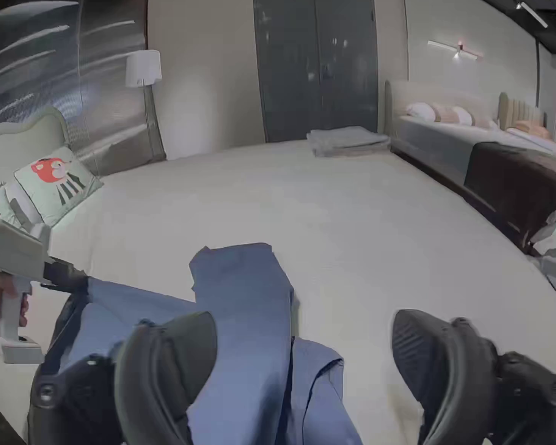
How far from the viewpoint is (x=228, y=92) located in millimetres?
2193

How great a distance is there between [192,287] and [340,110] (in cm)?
261.7

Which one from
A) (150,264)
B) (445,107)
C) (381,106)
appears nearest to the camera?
(150,264)

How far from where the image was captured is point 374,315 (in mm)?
218

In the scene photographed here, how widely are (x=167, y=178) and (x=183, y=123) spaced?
2040mm

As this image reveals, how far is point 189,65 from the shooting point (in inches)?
77.93

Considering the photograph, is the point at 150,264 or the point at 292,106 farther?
the point at 292,106

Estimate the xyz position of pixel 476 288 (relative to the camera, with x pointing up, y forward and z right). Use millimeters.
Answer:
(-97, 202, 271)

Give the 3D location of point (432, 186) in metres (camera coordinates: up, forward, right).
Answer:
(0.093, 0.464, 0.405)

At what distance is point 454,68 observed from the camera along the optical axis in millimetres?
1750

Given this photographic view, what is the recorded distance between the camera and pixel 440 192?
43.2cm

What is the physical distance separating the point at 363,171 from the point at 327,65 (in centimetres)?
220.5

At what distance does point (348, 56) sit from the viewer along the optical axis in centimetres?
192.4

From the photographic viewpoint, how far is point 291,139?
2512mm

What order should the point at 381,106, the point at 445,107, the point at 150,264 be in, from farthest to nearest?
the point at 381,106
the point at 445,107
the point at 150,264

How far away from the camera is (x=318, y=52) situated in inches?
75.87

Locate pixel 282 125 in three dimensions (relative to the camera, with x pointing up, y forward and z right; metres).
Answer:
(1.167, 2.419, 0.029)

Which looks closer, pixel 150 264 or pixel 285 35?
pixel 150 264

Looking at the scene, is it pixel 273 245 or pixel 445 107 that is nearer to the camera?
pixel 273 245

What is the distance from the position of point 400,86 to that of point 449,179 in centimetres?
140.4

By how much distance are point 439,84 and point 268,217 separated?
320.7 centimetres

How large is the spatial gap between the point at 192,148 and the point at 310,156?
7.424 feet

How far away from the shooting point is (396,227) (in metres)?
0.348
